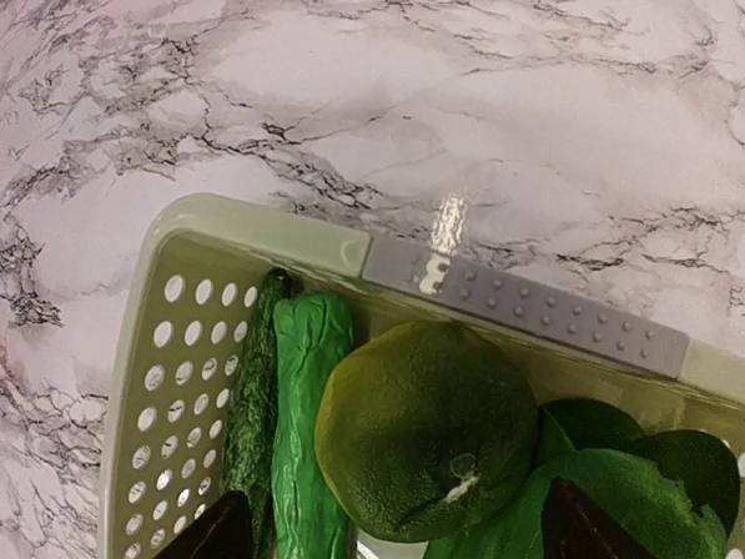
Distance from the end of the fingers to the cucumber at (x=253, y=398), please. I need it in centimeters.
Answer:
It's 8.5 centimeters.
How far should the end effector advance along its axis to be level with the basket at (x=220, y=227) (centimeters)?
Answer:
Approximately 4.0 centimeters.
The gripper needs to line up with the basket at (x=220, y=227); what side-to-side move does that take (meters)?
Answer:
Best guess: 0.044 meters to the left.
